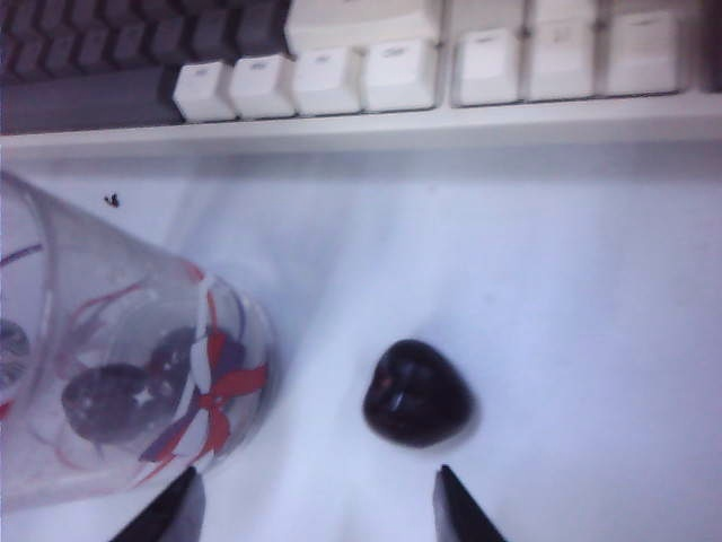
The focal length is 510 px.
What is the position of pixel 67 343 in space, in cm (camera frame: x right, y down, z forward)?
(-6.0, 1.5, 10.3)

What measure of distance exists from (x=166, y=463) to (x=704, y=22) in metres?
0.178

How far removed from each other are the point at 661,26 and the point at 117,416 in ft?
0.522

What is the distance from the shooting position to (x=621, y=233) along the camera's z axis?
6.03 inches

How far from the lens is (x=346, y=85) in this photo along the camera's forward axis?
15.6cm

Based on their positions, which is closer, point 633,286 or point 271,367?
point 633,286

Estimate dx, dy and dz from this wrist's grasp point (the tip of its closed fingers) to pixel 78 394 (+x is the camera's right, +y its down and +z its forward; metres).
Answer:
(-0.051, -0.011, 0.010)

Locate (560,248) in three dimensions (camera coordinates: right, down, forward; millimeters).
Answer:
(59, -6, 158)

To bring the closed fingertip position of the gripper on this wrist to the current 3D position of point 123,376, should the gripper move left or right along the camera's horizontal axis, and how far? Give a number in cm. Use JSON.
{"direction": "left", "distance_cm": 4.6}

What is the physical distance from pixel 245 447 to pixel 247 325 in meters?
0.043

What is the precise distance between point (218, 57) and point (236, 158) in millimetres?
46

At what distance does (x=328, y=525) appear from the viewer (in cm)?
15.9

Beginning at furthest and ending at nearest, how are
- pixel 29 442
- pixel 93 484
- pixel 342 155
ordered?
pixel 342 155 → pixel 93 484 → pixel 29 442

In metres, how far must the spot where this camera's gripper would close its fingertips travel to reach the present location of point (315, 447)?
0.075

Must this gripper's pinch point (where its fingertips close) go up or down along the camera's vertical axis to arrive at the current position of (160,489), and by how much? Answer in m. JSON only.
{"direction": "down", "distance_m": 0.041}

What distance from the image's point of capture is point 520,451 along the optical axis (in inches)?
5.76

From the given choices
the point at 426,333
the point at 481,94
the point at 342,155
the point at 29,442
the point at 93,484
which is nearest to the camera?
the point at 29,442

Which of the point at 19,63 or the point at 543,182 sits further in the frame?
the point at 19,63

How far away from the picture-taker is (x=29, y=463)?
100 millimetres

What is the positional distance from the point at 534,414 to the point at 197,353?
96 mm

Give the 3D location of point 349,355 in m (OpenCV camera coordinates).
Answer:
(-0.006, 0.029, 0.173)

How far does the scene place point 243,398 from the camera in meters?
0.161

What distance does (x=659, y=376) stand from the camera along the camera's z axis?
0.139 m

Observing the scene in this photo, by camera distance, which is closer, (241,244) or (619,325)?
(619,325)

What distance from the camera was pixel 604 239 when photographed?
0.506ft

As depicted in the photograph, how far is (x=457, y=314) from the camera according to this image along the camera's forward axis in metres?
0.164

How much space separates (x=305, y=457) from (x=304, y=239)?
7.6 cm
